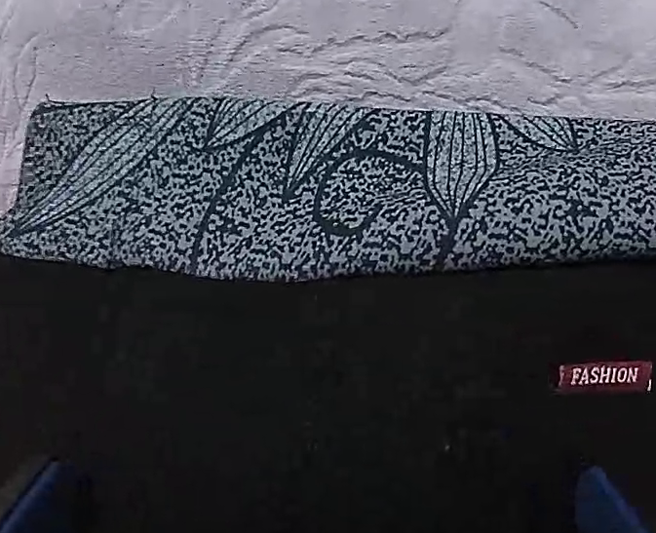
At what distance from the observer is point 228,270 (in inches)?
5.40

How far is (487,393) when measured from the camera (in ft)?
0.387

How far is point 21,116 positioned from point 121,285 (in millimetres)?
75

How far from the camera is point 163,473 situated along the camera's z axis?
12.2cm

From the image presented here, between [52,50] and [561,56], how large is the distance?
15.5cm

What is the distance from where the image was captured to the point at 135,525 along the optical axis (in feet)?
0.380

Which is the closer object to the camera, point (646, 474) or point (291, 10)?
point (646, 474)

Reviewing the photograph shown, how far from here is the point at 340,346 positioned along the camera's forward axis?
12.8 centimetres

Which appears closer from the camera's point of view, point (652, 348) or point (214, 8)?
point (652, 348)

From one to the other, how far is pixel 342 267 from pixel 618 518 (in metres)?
0.077

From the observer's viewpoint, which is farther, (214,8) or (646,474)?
(214,8)

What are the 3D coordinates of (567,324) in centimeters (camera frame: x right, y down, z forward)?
(5.0, 1.2, 11.9)

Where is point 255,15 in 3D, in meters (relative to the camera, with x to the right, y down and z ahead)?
(-0.021, -0.074, 0.165)

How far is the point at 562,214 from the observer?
12.4cm

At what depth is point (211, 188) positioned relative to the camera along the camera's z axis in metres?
0.143

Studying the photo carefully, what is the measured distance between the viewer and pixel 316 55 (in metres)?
0.162

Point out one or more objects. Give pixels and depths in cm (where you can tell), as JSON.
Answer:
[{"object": "black pants", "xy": [414, 499], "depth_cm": 11.2}, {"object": "grey leaf-patterned waistband", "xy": [512, 198]}]

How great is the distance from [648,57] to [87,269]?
6.30 inches
